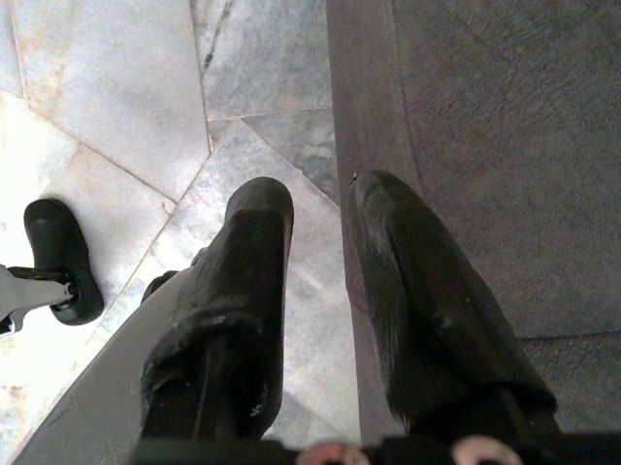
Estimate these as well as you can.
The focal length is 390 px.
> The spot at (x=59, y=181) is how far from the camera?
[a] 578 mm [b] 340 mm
a
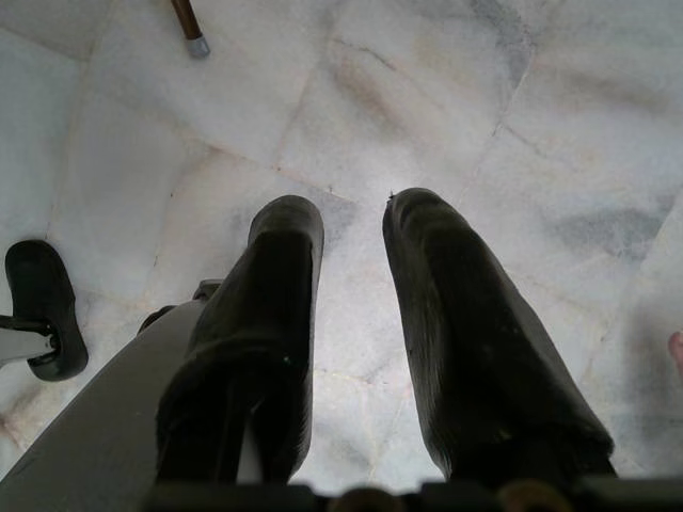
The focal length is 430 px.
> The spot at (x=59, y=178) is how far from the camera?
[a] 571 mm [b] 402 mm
a
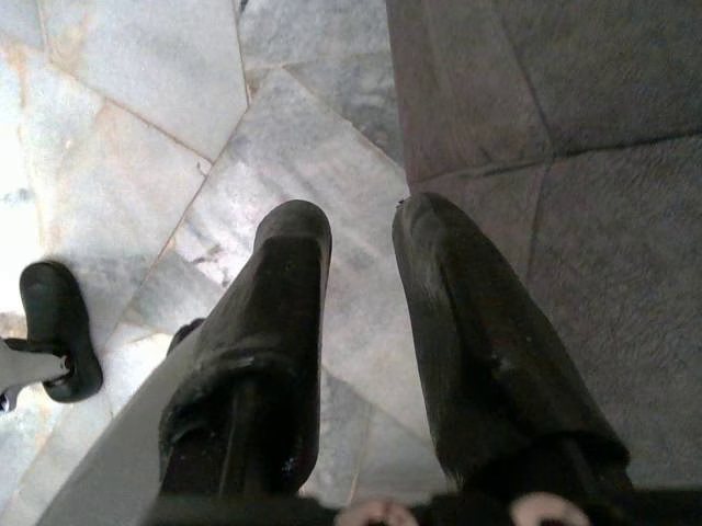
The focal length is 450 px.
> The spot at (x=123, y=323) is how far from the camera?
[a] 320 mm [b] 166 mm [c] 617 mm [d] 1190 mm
c
